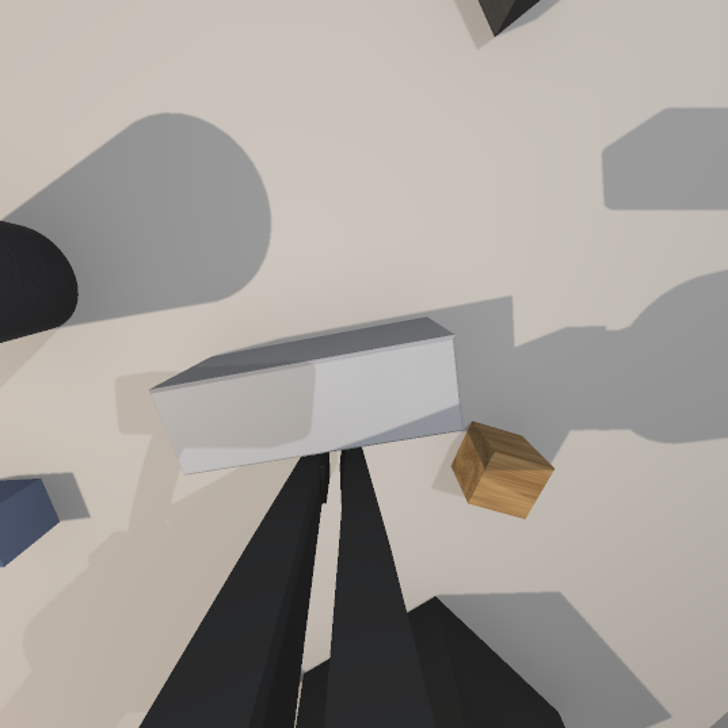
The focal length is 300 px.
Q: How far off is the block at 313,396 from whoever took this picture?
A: 0.105 m
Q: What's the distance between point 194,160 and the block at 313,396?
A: 0.113 m
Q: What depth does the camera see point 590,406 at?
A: 0.159 m
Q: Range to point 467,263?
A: 0.140 m
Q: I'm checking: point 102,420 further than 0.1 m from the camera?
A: yes
